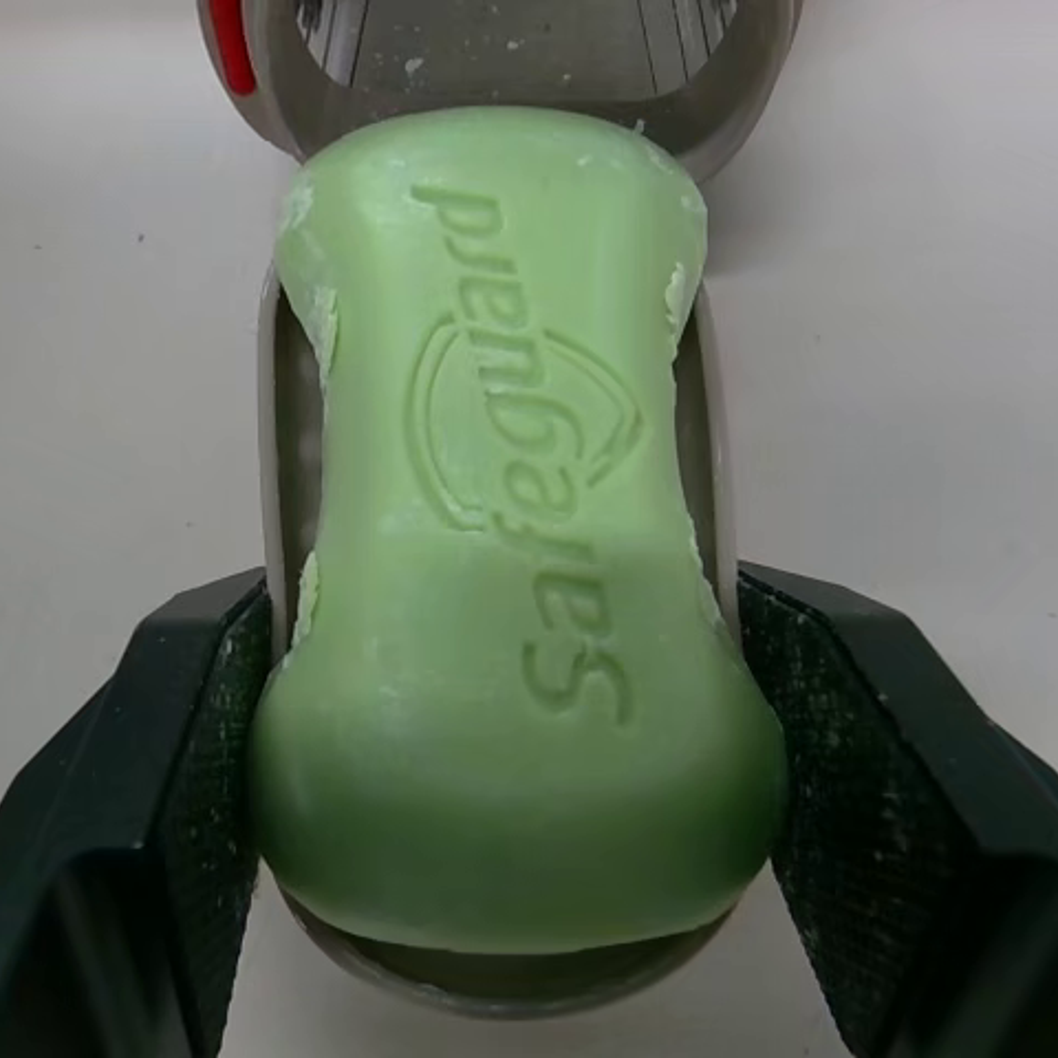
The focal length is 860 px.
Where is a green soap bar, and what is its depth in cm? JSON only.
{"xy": [516, 748], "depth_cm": 7.0}
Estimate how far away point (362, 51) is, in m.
0.12
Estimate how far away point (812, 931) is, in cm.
7.5
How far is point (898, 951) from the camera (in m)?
0.06
